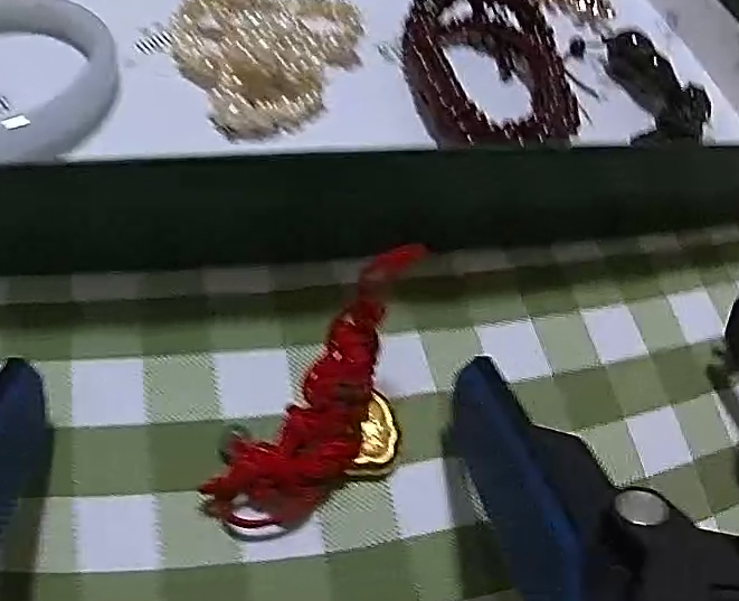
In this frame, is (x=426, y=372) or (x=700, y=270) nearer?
(x=426, y=372)

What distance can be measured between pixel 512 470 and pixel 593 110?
5.65 inches

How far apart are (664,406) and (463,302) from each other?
5.5cm

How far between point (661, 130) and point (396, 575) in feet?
0.51

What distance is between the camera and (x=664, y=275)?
6.80 inches

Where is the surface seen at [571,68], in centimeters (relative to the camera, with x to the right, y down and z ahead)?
(7.0, -7.4, 21.5)

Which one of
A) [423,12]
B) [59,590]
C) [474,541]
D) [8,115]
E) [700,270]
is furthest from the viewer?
[423,12]

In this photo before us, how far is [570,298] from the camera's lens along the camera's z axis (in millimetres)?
162

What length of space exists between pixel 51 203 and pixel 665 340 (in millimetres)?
142

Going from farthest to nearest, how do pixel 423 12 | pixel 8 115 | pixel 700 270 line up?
1. pixel 423 12
2. pixel 700 270
3. pixel 8 115

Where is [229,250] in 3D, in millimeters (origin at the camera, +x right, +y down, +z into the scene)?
(-29, -10, 142)

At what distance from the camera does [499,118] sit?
7.54 inches

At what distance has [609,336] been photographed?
15.8 cm

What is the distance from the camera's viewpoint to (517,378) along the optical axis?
0.15m

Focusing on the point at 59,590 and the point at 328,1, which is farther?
the point at 328,1

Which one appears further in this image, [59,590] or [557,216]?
[557,216]

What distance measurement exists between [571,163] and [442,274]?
0.128ft

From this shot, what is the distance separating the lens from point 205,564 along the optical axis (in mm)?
112

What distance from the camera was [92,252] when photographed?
0.432ft

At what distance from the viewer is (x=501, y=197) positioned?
0.478 feet

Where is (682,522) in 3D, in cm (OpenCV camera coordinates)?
(4.2, 3.0, 8.2)

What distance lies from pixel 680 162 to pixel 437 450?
87 millimetres

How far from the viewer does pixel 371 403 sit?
13.0 cm
